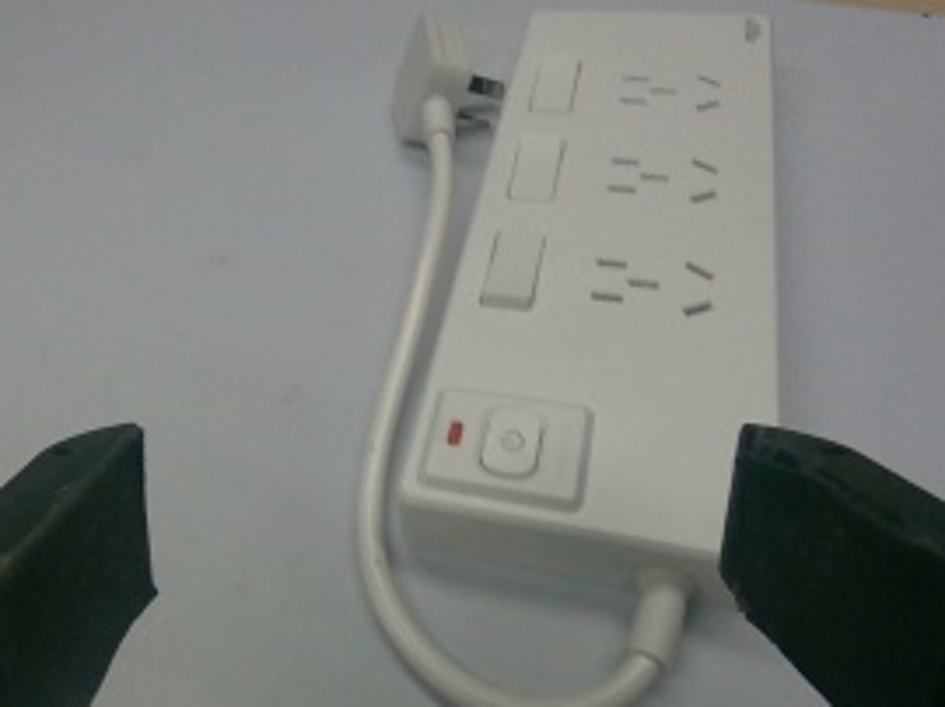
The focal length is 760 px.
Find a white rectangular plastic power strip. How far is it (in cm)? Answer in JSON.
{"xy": [600, 376], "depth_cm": 19.3}
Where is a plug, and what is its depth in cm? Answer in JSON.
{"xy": [435, 78], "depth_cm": 26.6}
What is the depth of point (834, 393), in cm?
21.0
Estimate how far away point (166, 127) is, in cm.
32.1
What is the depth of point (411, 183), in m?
0.282
